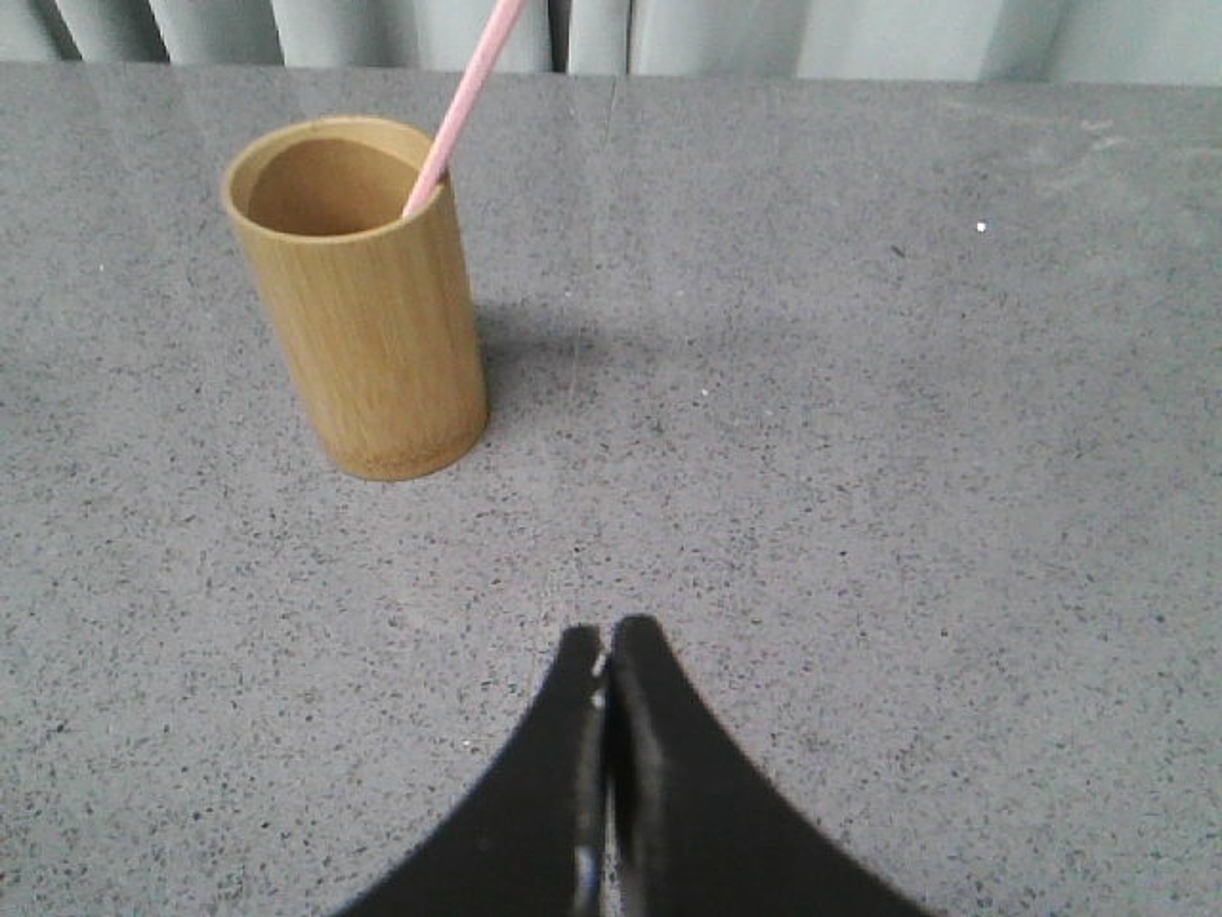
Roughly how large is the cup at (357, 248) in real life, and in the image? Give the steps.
True size ~ 14.6 cm
Edges: (309, 122), (442, 466)
Apparent size = sqrt((442 - 309)**2 + (466 - 122)**2) = 369 px
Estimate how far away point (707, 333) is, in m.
0.472
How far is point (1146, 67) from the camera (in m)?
0.644
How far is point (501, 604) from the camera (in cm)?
36.7
